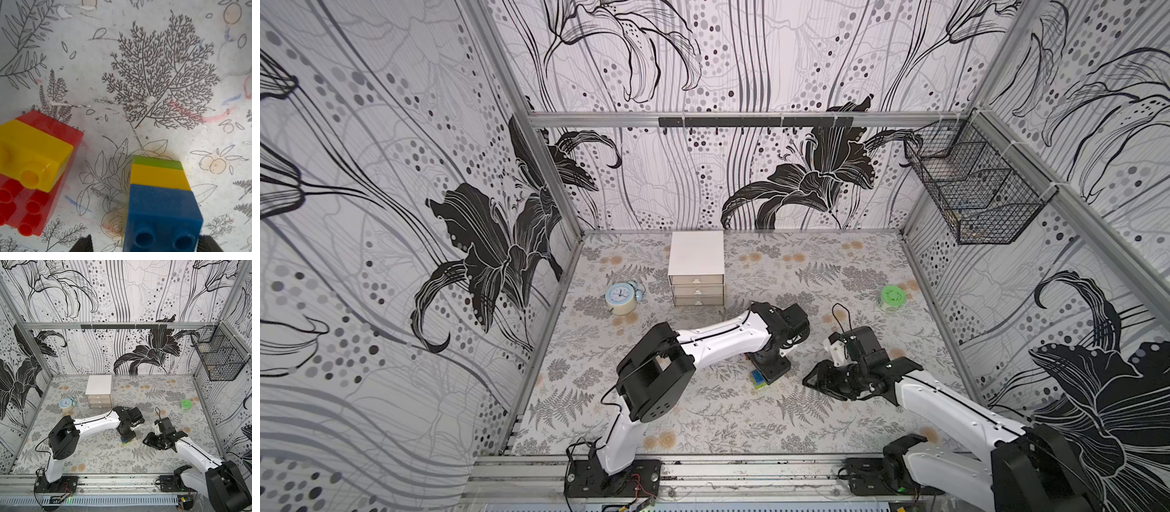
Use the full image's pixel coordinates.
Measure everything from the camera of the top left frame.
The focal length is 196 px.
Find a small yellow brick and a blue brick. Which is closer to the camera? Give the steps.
Small yellow brick: pixel (158, 178), depth ≈ 10.4 cm
Blue brick: pixel (161, 229), depth ≈ 8.0 cm
Depths: 8.0 < 10.4
Answer: blue brick
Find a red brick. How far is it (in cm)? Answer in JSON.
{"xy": [23, 209], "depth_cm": 11.2}
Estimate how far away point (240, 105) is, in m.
0.114
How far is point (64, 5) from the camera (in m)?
0.098
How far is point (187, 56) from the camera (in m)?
0.106
